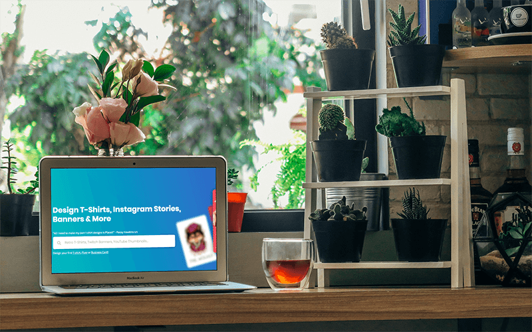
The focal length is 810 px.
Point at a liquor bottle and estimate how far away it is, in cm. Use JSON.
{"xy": [477, 186], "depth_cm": 153.1}
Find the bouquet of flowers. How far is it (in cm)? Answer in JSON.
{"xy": [120, 101], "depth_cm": 146.3}
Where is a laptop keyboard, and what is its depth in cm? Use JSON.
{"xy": [142, 285], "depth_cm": 139.0}
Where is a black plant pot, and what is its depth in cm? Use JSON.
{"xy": [417, 64], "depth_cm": 144.7}
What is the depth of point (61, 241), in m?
1.411
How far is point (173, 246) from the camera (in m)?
1.436
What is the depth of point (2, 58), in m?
1.630
